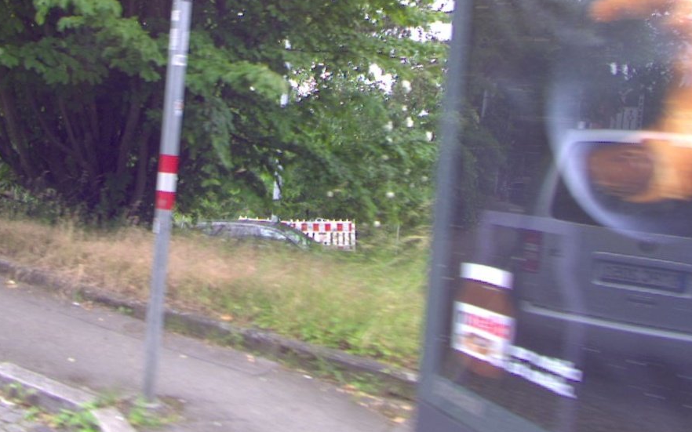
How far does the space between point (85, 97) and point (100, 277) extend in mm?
2966

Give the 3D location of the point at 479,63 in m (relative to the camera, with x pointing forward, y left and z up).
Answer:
(2.76, -0.44, 0.50)

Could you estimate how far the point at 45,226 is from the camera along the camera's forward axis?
7139 mm

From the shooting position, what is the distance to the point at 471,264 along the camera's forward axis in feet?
8.94

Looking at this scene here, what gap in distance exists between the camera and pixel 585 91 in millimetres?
2310

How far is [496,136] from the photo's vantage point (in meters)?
2.65

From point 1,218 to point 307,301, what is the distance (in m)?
4.05

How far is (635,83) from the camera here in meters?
2.15

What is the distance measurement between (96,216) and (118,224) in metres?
0.75

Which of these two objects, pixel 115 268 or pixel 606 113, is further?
pixel 115 268

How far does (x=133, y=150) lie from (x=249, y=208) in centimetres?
198

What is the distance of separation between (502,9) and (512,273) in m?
0.82

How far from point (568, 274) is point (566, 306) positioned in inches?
3.5

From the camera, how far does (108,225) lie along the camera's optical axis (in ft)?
25.7

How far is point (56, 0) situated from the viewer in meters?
4.46

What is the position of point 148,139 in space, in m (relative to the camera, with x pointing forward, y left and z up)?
(8.39, 2.19, 0.81)

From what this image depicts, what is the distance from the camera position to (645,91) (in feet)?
6.96

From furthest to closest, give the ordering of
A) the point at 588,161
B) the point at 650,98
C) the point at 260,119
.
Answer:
the point at 260,119, the point at 588,161, the point at 650,98

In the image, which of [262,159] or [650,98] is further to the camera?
[262,159]

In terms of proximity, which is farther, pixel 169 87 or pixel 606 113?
pixel 169 87

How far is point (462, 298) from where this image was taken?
2.82 m

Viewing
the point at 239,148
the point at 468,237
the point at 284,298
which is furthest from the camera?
the point at 239,148

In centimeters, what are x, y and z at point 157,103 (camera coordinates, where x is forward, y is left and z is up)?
(787, 197, 113)
